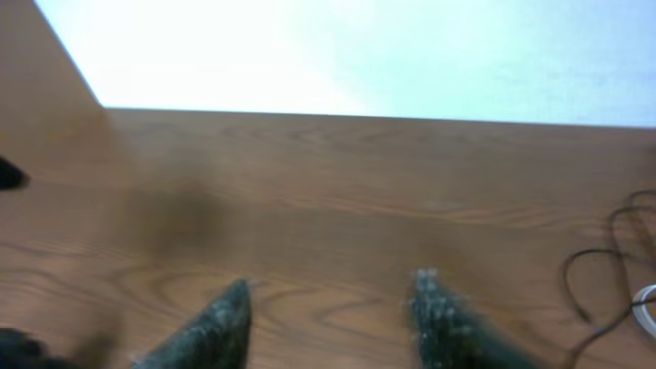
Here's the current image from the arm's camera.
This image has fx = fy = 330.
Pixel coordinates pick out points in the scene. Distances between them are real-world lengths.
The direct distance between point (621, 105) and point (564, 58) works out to 0.192 m.
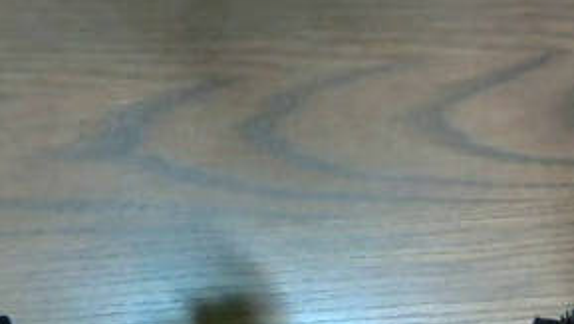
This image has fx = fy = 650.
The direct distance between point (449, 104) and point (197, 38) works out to 0.168 m.
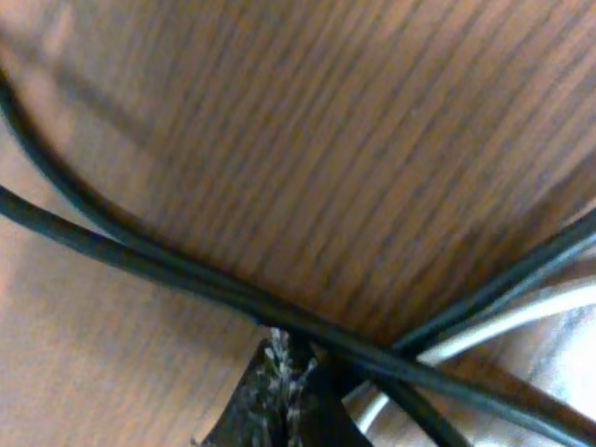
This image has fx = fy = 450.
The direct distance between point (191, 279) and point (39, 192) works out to 0.049 m.
